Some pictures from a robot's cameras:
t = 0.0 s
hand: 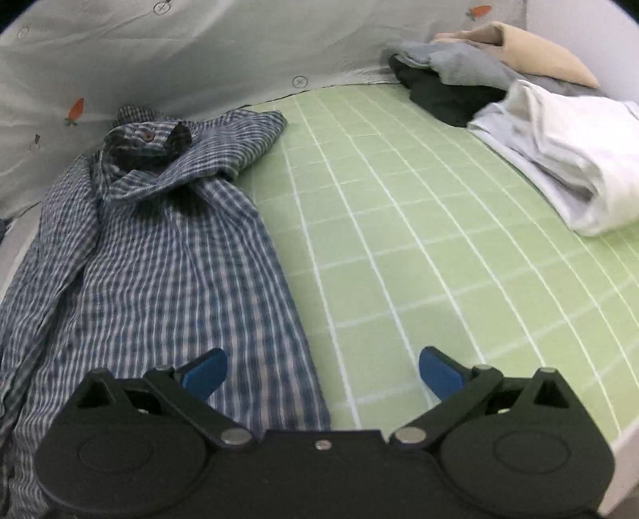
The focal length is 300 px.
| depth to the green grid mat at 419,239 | 20 centimeters. |
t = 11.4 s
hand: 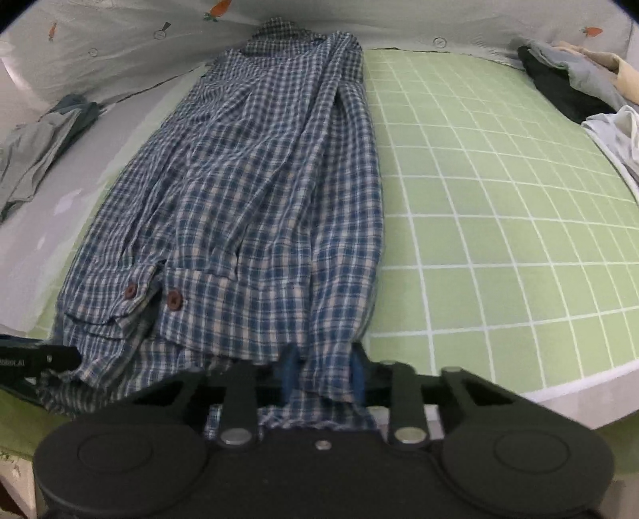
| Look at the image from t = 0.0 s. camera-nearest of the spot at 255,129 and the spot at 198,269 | The spot at 198,269. |
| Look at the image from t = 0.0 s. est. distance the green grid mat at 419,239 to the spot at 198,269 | 16 centimeters. |
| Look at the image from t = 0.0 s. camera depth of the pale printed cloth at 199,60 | 36 centimeters. |
